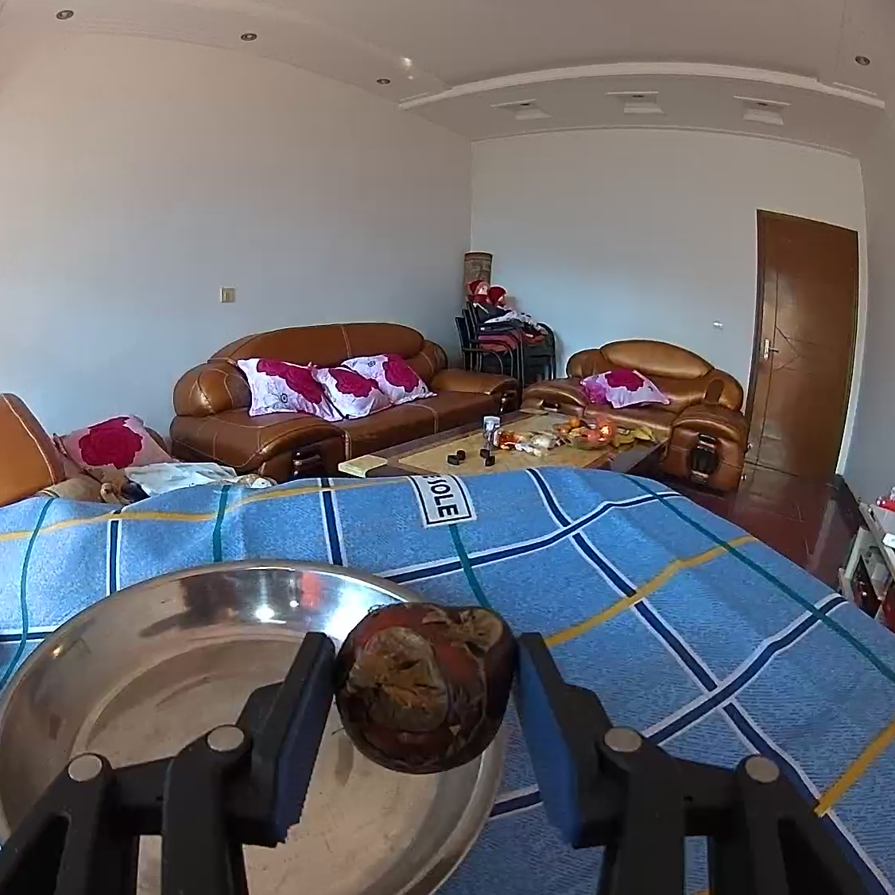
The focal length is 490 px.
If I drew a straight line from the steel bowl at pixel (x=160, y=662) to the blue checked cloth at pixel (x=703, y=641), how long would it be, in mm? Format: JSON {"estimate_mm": 297}
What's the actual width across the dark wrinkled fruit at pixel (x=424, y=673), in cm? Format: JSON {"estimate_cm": 4.0}
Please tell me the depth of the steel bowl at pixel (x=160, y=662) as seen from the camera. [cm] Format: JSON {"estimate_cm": 24.5}
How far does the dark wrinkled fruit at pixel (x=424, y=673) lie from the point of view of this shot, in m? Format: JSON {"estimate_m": 0.103}
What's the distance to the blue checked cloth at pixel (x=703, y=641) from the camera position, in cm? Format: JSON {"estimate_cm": 21.5}
